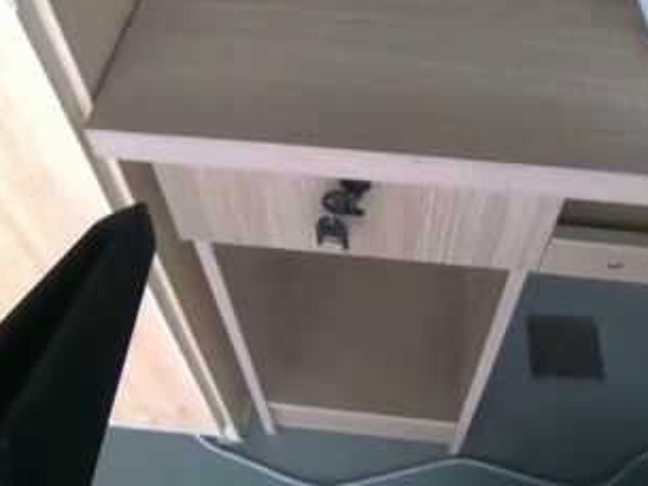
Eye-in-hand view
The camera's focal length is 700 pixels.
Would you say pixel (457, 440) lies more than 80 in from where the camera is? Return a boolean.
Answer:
False
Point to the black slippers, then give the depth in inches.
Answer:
I don't see the black slippers anywhere in the frame.
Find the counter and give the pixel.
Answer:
(377, 30)
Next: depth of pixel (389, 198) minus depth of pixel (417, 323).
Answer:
Roughly -20.4 in.
